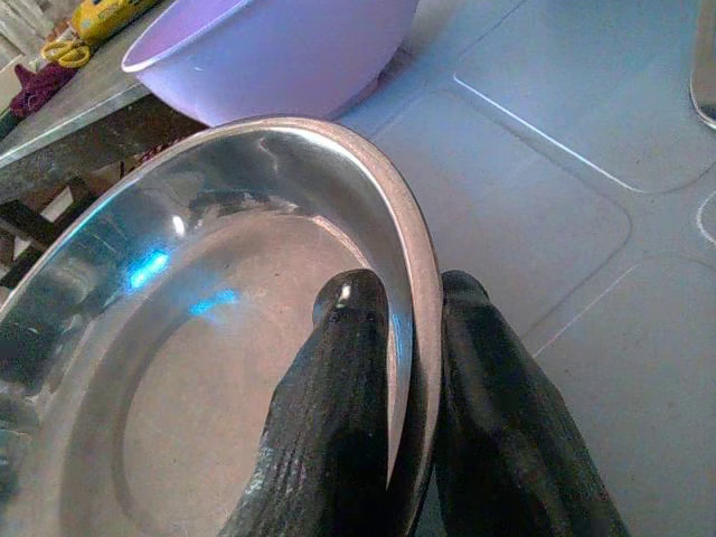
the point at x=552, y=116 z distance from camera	15.2cm
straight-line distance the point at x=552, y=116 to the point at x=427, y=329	11.1cm
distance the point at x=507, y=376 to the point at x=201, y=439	10.5cm
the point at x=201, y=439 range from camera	13.5cm
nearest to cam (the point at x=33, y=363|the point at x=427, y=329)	the point at x=427, y=329
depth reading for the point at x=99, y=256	18.1cm
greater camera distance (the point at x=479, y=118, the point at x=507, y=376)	the point at x=479, y=118
